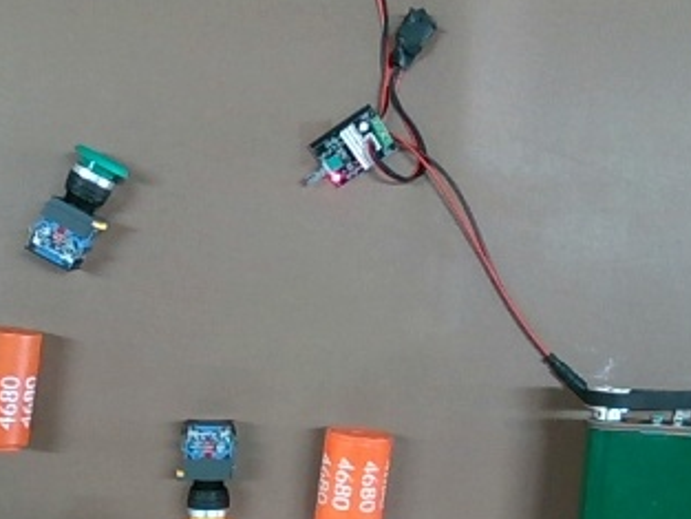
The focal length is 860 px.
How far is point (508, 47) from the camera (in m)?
0.583
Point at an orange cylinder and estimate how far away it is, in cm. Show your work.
Pixel: (356, 456)
Endpoints: (319, 486), (383, 494)
Size in the image = sqrt((383 - 319)^2 + (494 - 486)^2) = 64 px
True size ≈ 4.3 cm
Depth = focal length * true size / size in the image = 860 * 4.3 / 64 = 57.8 cm
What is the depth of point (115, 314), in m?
0.597
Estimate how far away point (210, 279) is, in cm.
59.6
